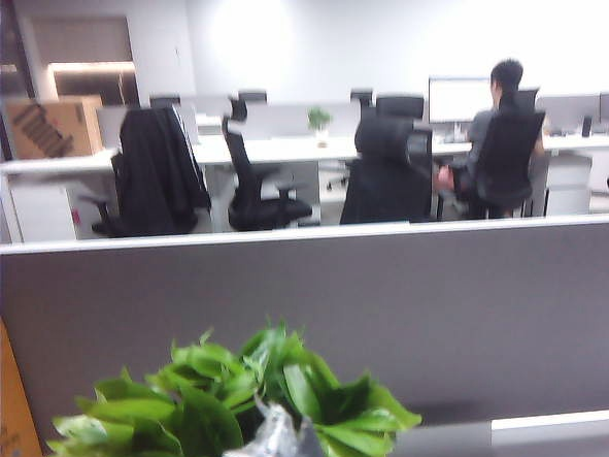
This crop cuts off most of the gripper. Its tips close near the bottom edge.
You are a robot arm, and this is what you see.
Query: How far ahead of the fingertips is the plant located at (x=238, y=413), measured along the gripper's pointing direction in cm? Roughly is fine. Say it as you would aloud.
Result: eighteen centimetres
